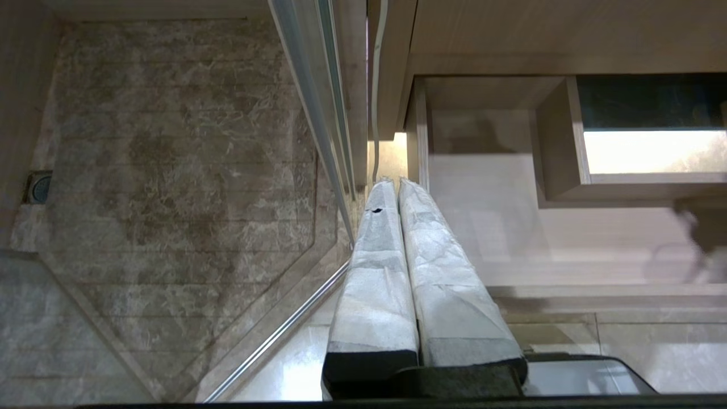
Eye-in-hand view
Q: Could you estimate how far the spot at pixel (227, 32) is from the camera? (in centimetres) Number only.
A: 109.9
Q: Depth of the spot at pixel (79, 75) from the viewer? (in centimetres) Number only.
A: 109.1
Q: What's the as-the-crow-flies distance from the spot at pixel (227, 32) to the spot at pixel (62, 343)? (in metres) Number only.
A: 0.942
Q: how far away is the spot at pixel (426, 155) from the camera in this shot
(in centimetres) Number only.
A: 60.8
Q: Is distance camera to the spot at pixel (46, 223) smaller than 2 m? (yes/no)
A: Yes.
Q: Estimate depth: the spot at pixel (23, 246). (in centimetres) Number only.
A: 97.5
